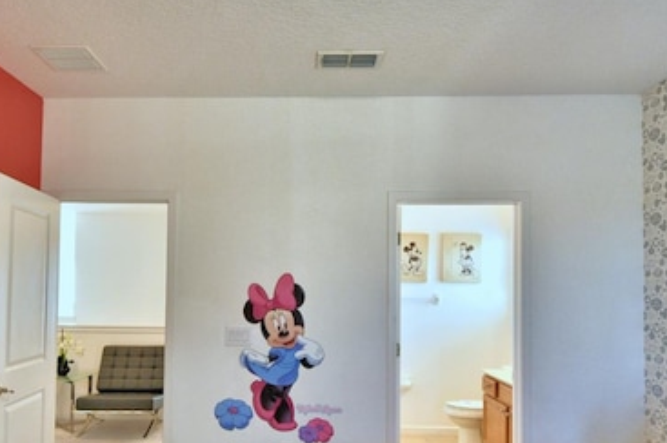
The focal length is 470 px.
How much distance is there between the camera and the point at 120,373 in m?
4.61

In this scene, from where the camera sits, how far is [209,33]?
7.77 feet

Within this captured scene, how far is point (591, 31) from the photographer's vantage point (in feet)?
8.12

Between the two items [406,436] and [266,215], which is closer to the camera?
[266,215]

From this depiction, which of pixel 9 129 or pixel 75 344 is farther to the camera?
pixel 75 344

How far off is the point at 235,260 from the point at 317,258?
0.53 meters

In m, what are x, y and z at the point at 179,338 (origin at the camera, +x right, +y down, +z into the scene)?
(-1.00, 0.76, 2.85)

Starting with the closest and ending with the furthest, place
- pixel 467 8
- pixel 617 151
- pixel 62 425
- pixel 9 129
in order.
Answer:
pixel 467 8
pixel 9 129
pixel 617 151
pixel 62 425

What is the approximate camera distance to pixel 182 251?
9.64 ft

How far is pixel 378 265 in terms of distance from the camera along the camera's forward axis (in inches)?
118

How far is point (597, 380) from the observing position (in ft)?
9.68

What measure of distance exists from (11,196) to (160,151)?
3.10 feet

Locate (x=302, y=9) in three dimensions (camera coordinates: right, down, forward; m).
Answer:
(-0.15, -0.92, 2.21)

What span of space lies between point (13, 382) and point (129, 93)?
6.10 ft

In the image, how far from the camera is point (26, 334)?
2421 mm

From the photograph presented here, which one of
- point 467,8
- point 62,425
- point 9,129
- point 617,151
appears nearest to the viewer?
point 467,8

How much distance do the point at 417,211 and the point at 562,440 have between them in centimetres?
244

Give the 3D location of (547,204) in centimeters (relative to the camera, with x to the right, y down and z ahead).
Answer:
(132, -8, 310)

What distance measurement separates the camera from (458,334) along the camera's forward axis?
4.69 metres

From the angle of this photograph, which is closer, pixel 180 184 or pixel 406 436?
pixel 180 184

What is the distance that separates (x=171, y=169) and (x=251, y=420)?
5.55 feet

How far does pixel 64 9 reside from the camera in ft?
6.99

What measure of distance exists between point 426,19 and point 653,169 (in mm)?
1791
